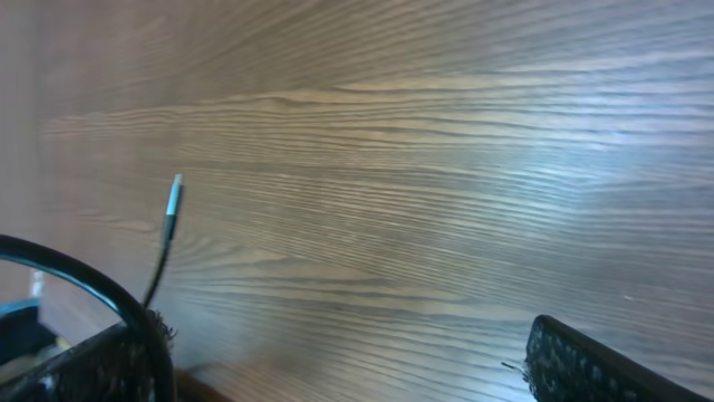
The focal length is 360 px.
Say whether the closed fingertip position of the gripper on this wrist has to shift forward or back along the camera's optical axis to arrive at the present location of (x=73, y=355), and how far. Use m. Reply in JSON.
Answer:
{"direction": "back", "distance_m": 0.028}

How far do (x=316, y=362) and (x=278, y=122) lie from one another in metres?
0.238

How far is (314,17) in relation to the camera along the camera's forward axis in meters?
0.338

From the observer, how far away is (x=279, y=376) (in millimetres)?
372

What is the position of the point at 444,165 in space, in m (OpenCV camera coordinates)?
(0.068, -0.025, 0.272)

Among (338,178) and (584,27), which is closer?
(584,27)

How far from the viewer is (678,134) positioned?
198mm

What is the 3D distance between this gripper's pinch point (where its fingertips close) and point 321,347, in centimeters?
26.8

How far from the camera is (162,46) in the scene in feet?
1.593

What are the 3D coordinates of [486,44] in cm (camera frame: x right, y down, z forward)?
(9.3, -10.9, 25.3)

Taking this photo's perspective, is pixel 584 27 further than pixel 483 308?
No

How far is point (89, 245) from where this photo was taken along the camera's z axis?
0.627 meters

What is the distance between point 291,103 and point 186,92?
183mm

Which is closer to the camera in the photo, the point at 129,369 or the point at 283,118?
the point at 129,369

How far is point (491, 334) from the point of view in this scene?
10.03 inches

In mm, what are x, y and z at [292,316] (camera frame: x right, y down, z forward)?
(-61, 117, 360)

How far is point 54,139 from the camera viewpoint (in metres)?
0.712

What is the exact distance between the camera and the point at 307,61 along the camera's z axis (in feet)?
1.128

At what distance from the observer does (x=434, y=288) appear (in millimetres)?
277

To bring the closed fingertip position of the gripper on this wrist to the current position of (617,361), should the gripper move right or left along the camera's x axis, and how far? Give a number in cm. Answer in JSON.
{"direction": "right", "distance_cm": 5.0}

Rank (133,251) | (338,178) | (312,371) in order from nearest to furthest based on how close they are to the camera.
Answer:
(338,178), (312,371), (133,251)

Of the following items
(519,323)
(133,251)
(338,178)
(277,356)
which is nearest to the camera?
(519,323)

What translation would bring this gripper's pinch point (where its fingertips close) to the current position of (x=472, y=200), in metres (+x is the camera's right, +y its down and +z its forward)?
(0.085, -0.034, 0.166)

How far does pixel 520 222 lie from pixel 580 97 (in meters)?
0.086

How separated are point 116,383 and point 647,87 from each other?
27.2 cm

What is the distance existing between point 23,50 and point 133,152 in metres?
0.454

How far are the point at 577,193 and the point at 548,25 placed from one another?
0.360 feet
